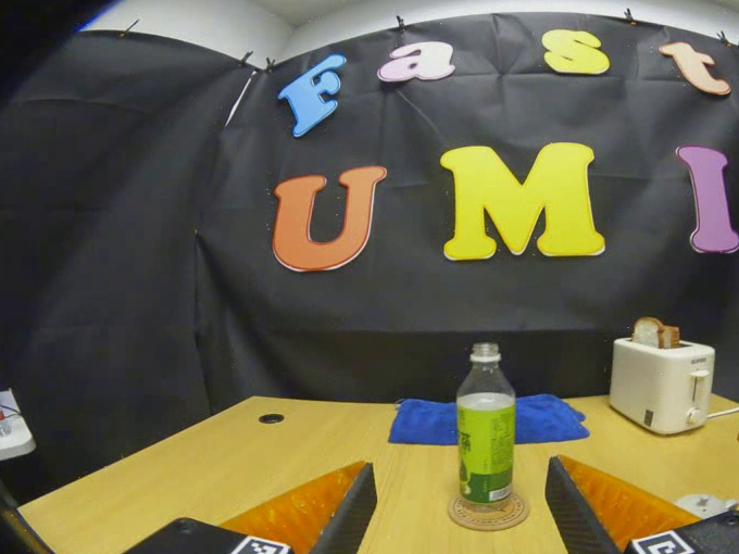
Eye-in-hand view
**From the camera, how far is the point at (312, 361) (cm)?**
74.4 cm.

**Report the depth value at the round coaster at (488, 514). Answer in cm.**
25.2 cm.

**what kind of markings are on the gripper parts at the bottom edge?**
They have black-and-white square fiducial-style markers, partly cut off by the frame.

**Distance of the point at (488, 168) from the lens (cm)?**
67.9 cm.

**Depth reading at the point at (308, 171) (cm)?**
85.6 cm.

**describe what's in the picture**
A wooden table holds a green-labelled bottle on a round coaster, a blue cloth and a white toaster with bread in it, with colorful letters on a black backdrop behind and two orange gripper fingers in front.

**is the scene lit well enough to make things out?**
Yes, the table and the things on it are brightly lit and easy to make out, though the far left is darker.

